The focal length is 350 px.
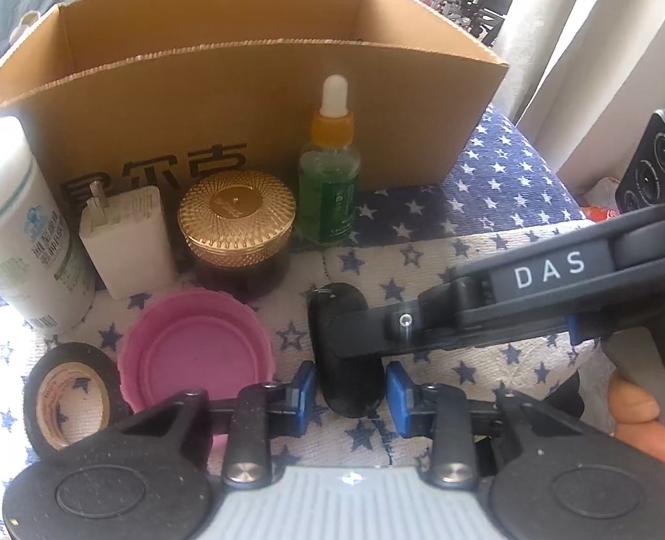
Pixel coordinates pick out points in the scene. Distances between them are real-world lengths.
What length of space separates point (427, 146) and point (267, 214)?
134 millimetres

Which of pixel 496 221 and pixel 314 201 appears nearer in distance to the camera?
pixel 314 201

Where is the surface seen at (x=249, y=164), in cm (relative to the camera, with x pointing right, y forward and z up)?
(-4.9, 20.0, 6.3)

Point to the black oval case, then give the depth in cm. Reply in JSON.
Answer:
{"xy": [347, 366], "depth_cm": 15.6}

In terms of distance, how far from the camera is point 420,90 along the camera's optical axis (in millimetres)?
187

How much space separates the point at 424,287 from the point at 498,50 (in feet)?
3.978

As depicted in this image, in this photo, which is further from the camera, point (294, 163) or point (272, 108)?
point (294, 163)

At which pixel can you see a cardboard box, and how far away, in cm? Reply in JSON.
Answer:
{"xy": [262, 91], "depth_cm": 15.9}

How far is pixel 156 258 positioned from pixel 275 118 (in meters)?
0.098

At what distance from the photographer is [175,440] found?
0.067 metres

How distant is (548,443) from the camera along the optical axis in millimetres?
60

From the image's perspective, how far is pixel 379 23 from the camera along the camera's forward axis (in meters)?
0.284

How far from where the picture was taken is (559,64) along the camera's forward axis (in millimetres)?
738

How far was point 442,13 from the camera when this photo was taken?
1003mm

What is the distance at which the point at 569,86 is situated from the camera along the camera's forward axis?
0.833m

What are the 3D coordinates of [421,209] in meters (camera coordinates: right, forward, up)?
(0.069, 0.269, 0.048)

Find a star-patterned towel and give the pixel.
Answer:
[465, 257]

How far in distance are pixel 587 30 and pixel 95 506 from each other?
3.858 ft

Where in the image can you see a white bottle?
[14, 229]

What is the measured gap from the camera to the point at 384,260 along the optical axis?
23.3 centimetres

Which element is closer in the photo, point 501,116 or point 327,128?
point 327,128
